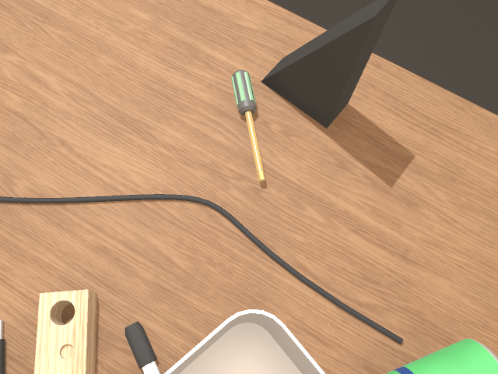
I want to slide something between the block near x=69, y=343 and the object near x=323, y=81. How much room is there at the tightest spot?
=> 28 cm
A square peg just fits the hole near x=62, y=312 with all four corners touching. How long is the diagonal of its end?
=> 2 cm
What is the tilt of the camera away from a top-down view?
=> 20°
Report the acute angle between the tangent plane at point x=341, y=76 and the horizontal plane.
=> 90°
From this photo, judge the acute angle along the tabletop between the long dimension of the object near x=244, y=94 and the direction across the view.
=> 79°
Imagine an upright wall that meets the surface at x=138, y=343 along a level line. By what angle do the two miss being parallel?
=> 90°
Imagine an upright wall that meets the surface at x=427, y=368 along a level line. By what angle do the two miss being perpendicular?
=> 56°
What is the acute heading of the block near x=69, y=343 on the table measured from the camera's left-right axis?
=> 85°
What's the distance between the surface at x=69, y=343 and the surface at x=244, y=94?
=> 29 cm
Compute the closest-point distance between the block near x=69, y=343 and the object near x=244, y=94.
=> 19 cm
